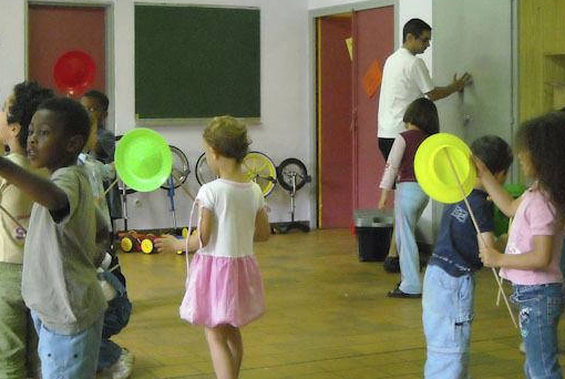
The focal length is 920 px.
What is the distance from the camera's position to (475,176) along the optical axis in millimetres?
3375

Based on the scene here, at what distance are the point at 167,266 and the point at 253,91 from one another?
2927 mm

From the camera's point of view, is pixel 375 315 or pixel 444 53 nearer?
pixel 375 315

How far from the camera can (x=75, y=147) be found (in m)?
2.80

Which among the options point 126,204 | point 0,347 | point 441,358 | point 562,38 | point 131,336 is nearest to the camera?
point 0,347

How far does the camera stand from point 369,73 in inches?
371

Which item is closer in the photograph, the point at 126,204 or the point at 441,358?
the point at 441,358

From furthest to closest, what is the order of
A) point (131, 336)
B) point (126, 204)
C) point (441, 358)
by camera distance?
point (126, 204)
point (131, 336)
point (441, 358)

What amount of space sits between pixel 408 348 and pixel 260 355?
31.8 inches

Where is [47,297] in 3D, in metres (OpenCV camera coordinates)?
(-0.70, 0.32, 2.73)

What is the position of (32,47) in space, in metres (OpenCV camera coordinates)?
(-2.49, -1.42, 9.05)

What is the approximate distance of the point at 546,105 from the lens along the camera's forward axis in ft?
24.3

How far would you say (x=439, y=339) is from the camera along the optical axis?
375 centimetres

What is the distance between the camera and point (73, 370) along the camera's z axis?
276cm

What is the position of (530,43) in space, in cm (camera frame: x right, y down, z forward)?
(197, -116, 734)

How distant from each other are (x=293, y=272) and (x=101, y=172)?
2.76m

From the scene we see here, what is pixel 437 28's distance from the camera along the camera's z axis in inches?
311

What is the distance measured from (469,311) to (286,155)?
6.66 m

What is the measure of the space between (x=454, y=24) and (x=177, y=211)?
3684 mm

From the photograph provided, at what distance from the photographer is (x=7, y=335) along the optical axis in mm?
3173

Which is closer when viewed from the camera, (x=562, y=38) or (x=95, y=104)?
(x=95, y=104)

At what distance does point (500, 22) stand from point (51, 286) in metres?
5.51

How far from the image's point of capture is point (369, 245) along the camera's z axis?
26.1ft
